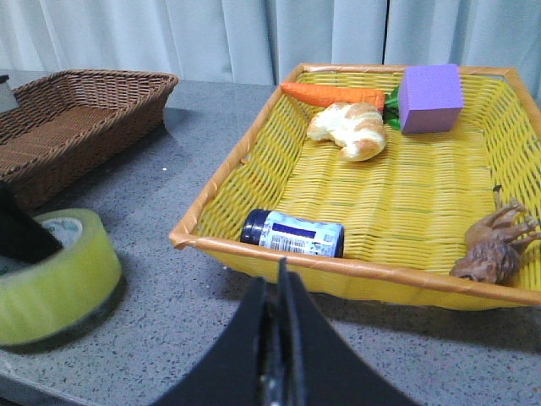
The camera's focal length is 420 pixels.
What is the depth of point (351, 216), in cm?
41.1
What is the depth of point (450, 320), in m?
0.311
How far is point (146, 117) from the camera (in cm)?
59.4
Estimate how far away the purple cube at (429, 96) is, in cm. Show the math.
True size ≈ 7.7 cm
Opposite edges: (428, 66), (432, 131)
Size in the image = √((432 − 428)² + (131 − 66)²) = 65 px
Distance = focal length × true size ÷ size in the image = 420 × 7.7 ÷ 65 = 49.8 cm
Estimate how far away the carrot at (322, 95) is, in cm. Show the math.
True size ≈ 12.9 cm
Opposite edges: (284, 92), (384, 100)
Size in the image = √((384 − 284)² + (100 − 92)²) = 100 px
Distance = focal length × true size ÷ size in the image = 420 × 12.9 ÷ 100 = 54.2 cm
